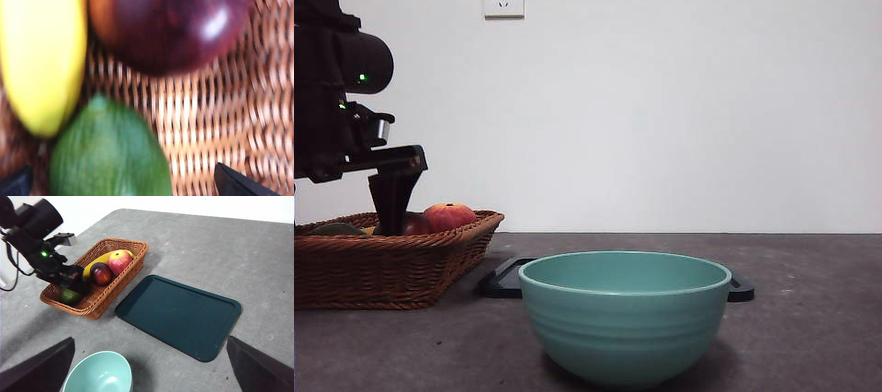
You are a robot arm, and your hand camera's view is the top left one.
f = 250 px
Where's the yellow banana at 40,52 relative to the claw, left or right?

Hmm, left.

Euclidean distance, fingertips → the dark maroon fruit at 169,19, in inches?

2.9 in, roughly.

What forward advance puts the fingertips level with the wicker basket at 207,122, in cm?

4.5 cm.

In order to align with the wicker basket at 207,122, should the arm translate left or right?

I'd say right.

